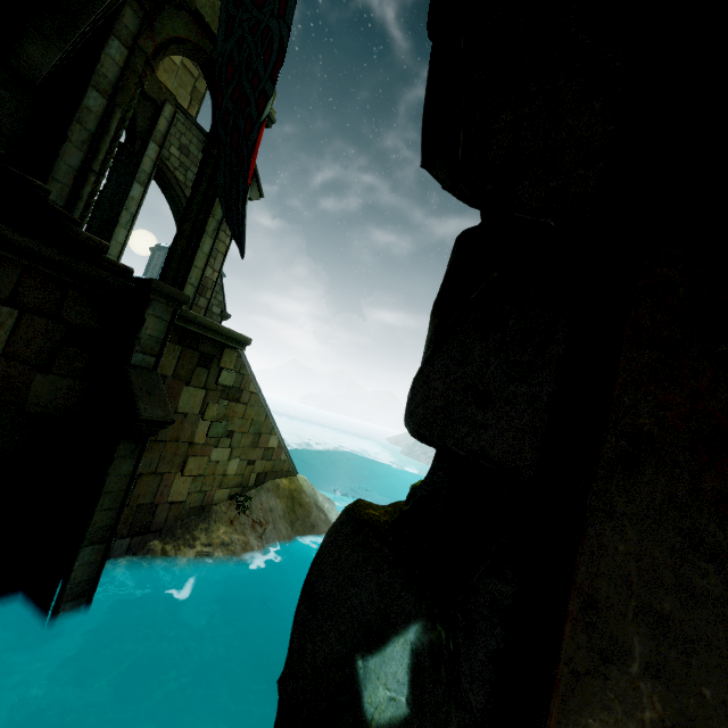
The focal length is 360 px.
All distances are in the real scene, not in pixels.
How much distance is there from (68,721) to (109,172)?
13.3m

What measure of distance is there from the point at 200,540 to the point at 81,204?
766cm

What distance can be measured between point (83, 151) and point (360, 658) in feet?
31.4

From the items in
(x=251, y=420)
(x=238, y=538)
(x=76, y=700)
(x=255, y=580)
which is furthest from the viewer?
(x=251, y=420)

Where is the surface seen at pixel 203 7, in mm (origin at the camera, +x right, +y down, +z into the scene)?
(-3828, -8480, 8656)

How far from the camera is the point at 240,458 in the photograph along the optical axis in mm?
9891

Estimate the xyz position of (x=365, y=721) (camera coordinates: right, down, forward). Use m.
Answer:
(0.01, 1.74, 1.77)

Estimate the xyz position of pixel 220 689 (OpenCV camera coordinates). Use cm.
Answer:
(-219, 496, 554)

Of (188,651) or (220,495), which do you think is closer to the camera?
(188,651)

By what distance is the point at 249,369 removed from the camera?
9680mm

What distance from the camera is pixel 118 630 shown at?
590cm

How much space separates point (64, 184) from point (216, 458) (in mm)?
6537

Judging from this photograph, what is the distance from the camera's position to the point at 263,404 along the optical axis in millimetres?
10305

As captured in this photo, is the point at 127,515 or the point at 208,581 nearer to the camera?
the point at 127,515

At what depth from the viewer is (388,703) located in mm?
1734

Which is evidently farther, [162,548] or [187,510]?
[187,510]

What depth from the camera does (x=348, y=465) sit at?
5903 centimetres

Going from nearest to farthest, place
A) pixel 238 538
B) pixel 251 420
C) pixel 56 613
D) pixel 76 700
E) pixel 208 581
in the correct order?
1. pixel 76 700
2. pixel 56 613
3. pixel 208 581
4. pixel 238 538
5. pixel 251 420

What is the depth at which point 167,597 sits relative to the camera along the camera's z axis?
22.6 feet

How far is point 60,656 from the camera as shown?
514 centimetres

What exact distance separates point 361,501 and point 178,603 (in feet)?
20.8

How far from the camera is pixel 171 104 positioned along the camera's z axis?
1242cm

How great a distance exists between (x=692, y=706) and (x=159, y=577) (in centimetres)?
880
